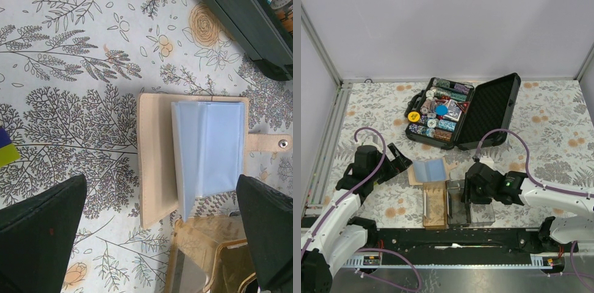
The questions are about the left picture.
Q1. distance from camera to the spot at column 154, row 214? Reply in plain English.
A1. That's 222 mm.

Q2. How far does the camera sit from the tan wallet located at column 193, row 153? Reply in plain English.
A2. I'd estimate 237 mm.

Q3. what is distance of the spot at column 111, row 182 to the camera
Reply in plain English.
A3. Roughly 221 mm.

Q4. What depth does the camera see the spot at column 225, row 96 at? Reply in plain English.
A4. Looks like 271 mm.

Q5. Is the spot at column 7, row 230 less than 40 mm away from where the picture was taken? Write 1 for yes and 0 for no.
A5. 0

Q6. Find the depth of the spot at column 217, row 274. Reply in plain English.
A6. Close to 208 mm.

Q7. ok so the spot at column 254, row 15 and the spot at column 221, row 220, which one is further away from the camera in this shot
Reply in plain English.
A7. The spot at column 221, row 220 lies farther out.

